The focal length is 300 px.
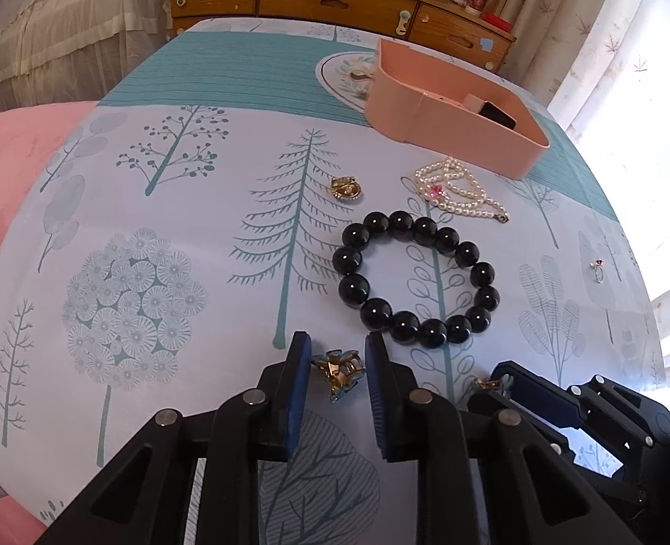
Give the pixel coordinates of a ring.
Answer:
(597, 269)

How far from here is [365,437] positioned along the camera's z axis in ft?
0.388

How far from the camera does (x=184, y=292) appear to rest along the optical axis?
13.4 centimetres

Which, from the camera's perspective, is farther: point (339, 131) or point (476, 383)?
point (339, 131)

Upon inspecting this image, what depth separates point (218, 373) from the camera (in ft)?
0.395

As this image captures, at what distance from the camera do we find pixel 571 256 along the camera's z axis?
20.2cm

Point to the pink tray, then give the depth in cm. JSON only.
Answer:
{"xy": [443, 114], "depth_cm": 19.2}

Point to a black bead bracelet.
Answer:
[414,279]

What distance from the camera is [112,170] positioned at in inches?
6.31

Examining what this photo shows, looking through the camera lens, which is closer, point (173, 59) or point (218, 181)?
point (218, 181)

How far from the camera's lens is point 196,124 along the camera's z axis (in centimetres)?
19.4

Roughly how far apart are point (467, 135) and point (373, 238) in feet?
0.424

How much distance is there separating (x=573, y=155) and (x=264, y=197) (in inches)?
18.25

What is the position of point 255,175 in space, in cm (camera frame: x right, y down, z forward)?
(-5.1, -6.2, 17.8)

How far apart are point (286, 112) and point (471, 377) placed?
0.761ft

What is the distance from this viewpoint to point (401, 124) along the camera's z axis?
20.7cm

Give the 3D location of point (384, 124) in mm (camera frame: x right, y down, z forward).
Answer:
(40, -119, 214)

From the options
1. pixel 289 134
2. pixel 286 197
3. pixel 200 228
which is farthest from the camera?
pixel 289 134

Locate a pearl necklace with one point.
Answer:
(457, 188)

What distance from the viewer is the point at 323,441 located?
0.115m

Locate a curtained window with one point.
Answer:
(644, 77)
